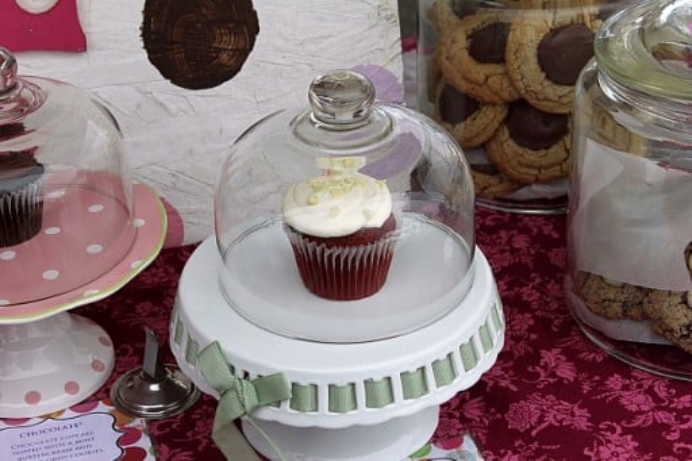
[request] Say which is nearer to the lens: the chocolate cupcake at column 341, row 231 or the cookie with chocolate kiss at column 549, row 57.
[reply] The chocolate cupcake.
[request] Say which is nearer to the lens: the white cake stand at column 342, row 375 or pixel column 111, row 160.
[reply] The white cake stand at column 342, row 375.
[request] What's the camera's distance to the white frosting swirl? (Unit: mm)
[reply] About 1065 mm.
[request] Work out whether the glass cake dome at column 345, row 219 or pixel column 552, row 288 is the more distant one.
[reply] Pixel column 552, row 288.
[request] What's the camera depth reading for pixel column 266, row 394? (Unit: mm)
[reply] About 1030 mm.
